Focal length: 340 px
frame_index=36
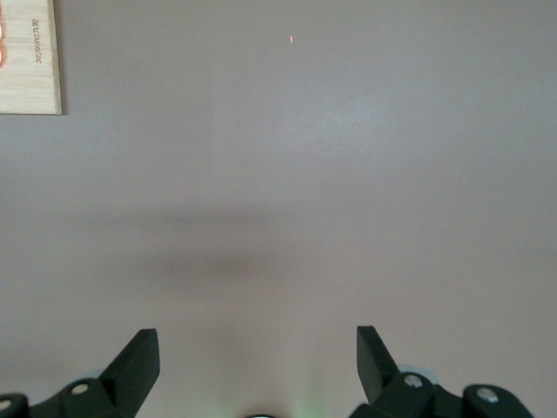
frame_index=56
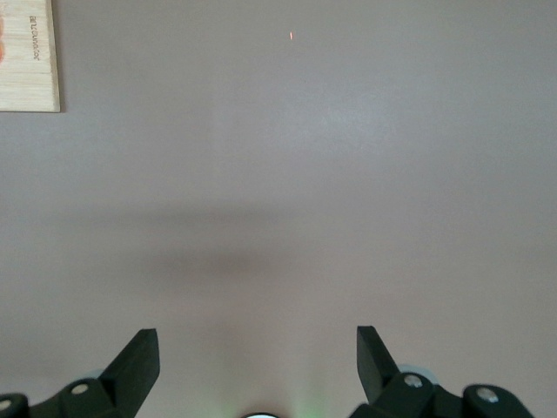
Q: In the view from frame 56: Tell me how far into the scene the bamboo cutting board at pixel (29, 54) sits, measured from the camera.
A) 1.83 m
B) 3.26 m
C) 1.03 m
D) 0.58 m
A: D
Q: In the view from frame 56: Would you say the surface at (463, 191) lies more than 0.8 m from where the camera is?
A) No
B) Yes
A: A
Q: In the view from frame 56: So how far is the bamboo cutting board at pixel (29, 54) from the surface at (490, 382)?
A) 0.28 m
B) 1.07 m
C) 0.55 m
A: B
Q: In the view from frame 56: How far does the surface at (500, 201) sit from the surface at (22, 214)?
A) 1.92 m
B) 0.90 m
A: B
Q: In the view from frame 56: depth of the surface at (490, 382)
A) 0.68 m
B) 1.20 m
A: A
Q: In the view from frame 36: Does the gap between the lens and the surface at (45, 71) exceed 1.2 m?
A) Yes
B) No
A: B
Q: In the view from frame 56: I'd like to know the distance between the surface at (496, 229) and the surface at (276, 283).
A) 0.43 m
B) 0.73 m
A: A
